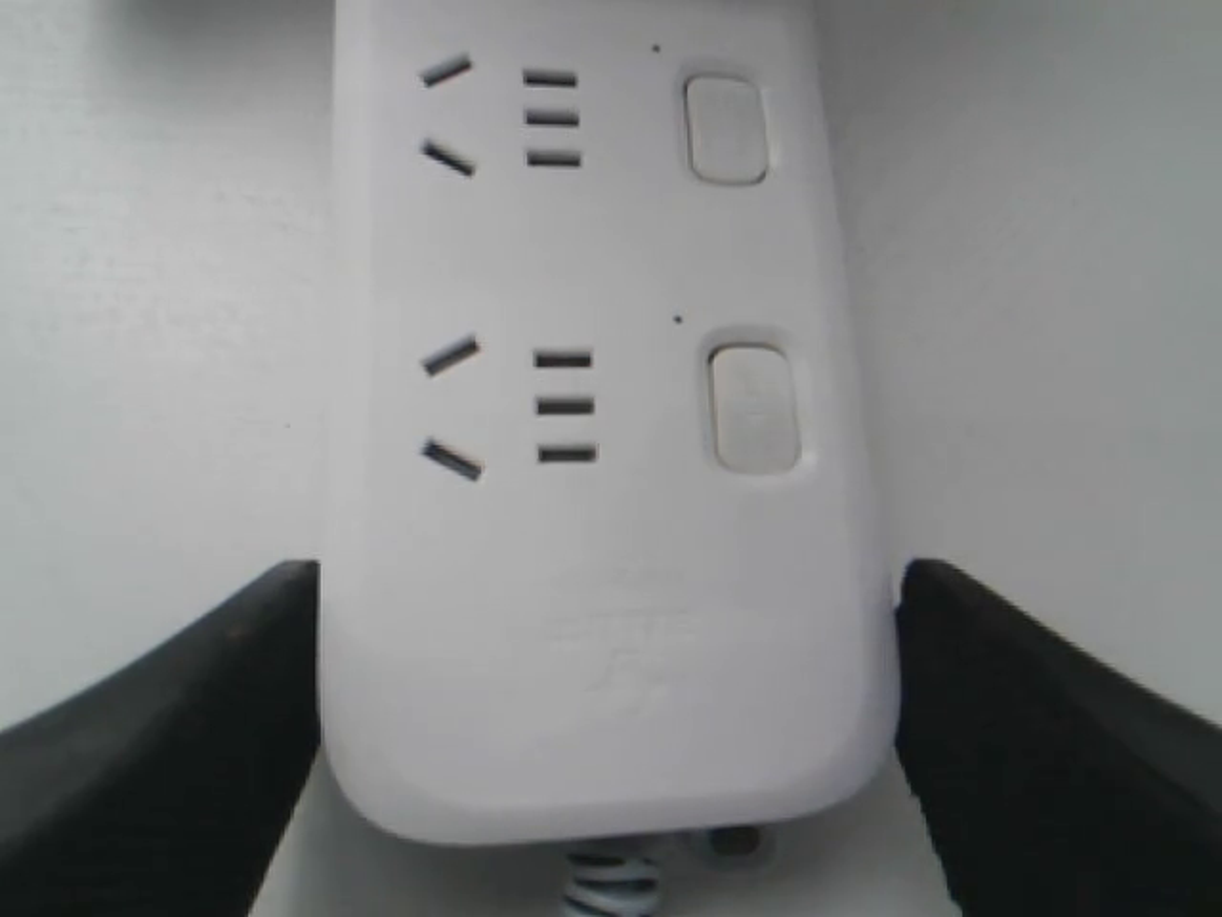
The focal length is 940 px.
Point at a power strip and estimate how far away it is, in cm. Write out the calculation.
Pixel: (608, 591)
Edge pixels: (333, 422), (860, 422)
Apparent span = 860 − 333 = 527 px
Physical span ≈ 6.9 cm
Distance from the camera = focal length × physical span / apparent span = 940 × 6.9 / 527 = 12.3 cm
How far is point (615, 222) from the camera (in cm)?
13.0
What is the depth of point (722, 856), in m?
0.132
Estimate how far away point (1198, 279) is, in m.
0.174
